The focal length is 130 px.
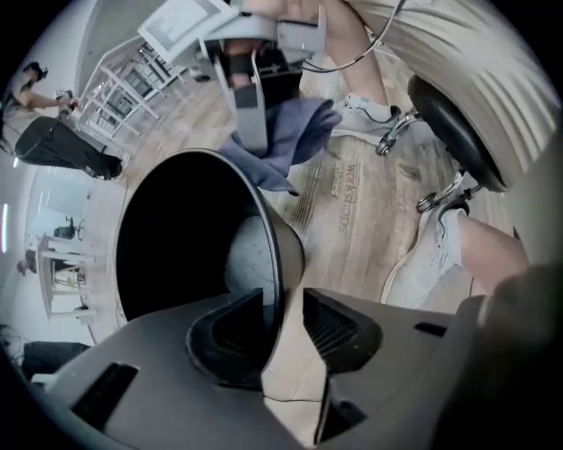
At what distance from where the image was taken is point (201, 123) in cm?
51.8

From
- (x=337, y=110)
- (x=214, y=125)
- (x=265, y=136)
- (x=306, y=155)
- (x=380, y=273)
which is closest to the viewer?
(x=265, y=136)

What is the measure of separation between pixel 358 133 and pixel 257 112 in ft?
1.207

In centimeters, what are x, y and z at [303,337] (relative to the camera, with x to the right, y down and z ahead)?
(4.8, 27.1, 25.9)

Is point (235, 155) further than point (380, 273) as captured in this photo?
No

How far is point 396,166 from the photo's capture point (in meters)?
0.297

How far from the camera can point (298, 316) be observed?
27.5cm

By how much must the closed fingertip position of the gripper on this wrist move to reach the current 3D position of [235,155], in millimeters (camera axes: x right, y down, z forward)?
(-59, -127, 18)

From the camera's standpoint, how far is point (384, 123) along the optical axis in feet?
0.810

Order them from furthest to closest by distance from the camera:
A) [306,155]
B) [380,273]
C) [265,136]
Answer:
[380,273] → [306,155] → [265,136]

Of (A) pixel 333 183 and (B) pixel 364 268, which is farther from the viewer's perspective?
(A) pixel 333 183

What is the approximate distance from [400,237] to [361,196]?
5.53 inches

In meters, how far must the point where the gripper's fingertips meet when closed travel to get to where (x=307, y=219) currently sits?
0.223

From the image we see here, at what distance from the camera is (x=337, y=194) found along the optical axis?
31.5cm

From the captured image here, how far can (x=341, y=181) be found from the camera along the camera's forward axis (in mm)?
320

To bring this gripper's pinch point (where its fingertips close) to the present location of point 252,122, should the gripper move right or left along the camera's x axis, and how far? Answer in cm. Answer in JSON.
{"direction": "left", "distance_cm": 3.7}

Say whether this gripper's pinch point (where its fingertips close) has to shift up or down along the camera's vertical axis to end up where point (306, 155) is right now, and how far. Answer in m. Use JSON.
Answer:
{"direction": "up", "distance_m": 0.147}

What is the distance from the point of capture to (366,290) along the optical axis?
0.824 feet

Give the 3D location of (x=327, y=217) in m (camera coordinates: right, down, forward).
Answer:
(0.107, -0.015, 0.308)

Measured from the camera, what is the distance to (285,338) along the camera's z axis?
26.7 centimetres

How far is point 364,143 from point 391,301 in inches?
16.73

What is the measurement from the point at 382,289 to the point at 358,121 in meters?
0.427

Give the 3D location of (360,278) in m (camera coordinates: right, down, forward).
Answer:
(0.173, 0.122, 0.261)

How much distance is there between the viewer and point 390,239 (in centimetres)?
26.4

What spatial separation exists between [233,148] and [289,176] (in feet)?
0.791

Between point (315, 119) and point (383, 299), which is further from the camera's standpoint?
point (383, 299)

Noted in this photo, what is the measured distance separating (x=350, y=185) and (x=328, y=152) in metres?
0.119
